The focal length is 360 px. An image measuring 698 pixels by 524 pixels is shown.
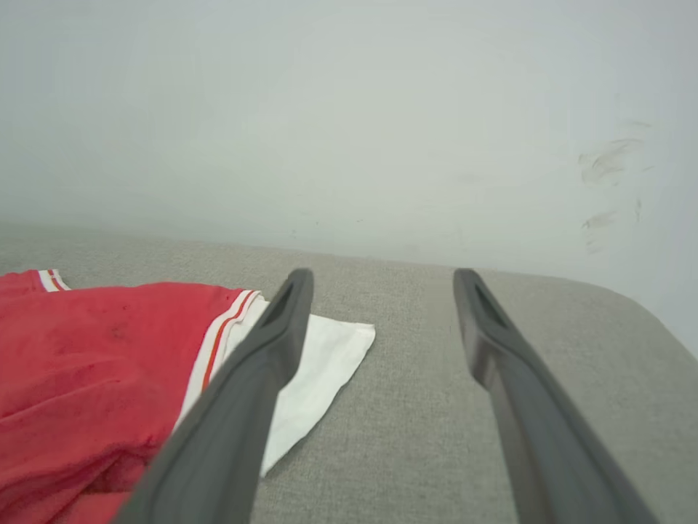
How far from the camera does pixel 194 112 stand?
0.518m

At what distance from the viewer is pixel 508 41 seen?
0.412 metres

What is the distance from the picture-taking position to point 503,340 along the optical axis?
77 mm

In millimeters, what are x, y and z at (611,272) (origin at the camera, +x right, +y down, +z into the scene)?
(433, 17, 540)

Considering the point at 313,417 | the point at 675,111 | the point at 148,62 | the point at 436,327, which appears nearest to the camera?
the point at 313,417

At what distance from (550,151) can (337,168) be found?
30.5cm

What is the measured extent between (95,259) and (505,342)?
438 millimetres

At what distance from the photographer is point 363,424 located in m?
0.227

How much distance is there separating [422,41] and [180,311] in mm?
412

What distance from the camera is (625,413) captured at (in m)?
0.240

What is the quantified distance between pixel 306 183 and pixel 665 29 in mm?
505

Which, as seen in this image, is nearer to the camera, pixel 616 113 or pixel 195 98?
pixel 616 113

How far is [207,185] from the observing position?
57.3cm

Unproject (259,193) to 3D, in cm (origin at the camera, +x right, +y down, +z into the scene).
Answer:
(-13.8, -10.9, 56.6)

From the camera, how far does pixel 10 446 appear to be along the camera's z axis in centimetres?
16.7

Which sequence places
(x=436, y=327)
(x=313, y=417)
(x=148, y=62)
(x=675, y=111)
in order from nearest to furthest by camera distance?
(x=313, y=417) < (x=436, y=327) < (x=675, y=111) < (x=148, y=62)

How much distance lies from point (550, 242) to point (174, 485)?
59.3 centimetres

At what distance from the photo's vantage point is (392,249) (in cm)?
58.1

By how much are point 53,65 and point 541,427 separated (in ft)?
2.352

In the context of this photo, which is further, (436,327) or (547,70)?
(547,70)

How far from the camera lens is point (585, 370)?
0.275 metres

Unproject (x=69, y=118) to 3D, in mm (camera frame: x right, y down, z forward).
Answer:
(-423, -218, 550)
